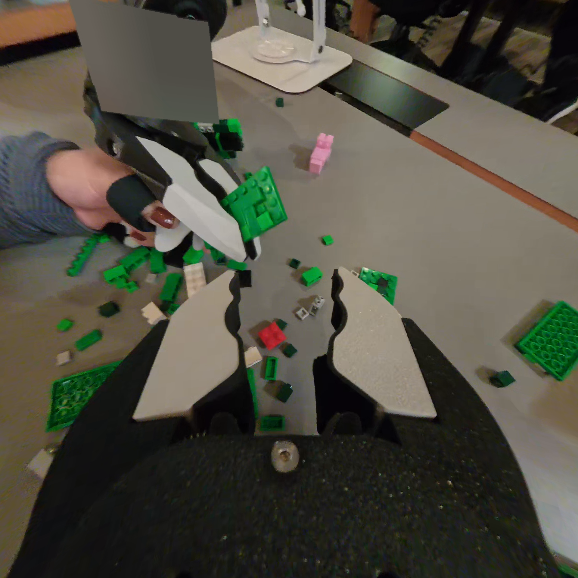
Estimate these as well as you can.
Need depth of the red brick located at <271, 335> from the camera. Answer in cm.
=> 18.6
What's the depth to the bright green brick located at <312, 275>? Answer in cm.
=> 20.9
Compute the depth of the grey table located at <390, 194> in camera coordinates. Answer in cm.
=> 26.8
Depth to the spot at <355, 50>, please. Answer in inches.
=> 17.2
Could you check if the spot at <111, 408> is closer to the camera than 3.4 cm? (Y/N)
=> N
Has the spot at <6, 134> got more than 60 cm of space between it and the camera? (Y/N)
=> N
